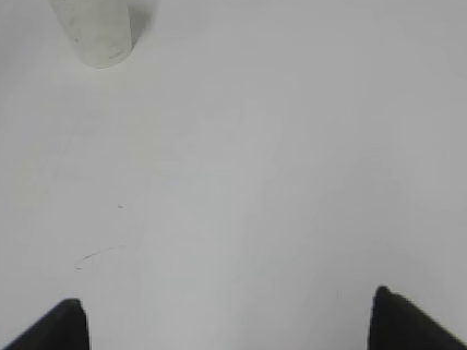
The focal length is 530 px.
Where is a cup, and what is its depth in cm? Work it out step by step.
Location: (92, 19)
Edge pixels: (60, 23), (129, 16)
Apparent size = sqrt((129 - 60)^2 + (23 - 16)^2) = 69 px
Physical size: about 6.0 cm
Depth = focal length * physical size / apparent size = 530 * 6.0 / 69 = 46.1 cm
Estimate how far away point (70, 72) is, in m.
0.50
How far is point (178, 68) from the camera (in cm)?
50.0
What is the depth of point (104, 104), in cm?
47.7
